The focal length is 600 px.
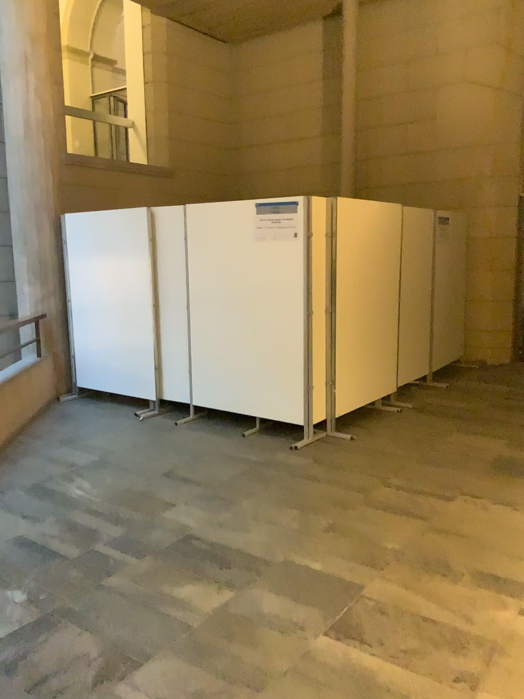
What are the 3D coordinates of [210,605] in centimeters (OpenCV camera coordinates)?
(-22, 110, 261)

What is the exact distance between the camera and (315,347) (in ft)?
15.5

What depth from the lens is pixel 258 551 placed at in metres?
3.08

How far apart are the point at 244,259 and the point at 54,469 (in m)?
2.16

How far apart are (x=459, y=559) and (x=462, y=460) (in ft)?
4.66

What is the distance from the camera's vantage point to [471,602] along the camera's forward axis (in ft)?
8.57

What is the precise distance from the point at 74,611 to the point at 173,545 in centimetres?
67

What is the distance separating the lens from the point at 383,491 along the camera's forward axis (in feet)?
12.5

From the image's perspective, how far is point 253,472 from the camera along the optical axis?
421 cm

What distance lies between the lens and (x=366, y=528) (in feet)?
10.8

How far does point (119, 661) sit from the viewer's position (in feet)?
7.44

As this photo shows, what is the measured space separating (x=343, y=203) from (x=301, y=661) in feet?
11.2

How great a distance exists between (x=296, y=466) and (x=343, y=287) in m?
1.51

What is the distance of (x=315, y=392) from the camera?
4.81 m

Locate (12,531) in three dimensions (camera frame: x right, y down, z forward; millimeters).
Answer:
(-1369, 999, 3313)

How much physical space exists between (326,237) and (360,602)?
9.28 ft

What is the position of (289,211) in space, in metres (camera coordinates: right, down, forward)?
(0.22, -1.07, 4.64)

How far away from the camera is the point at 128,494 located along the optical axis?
12.5ft
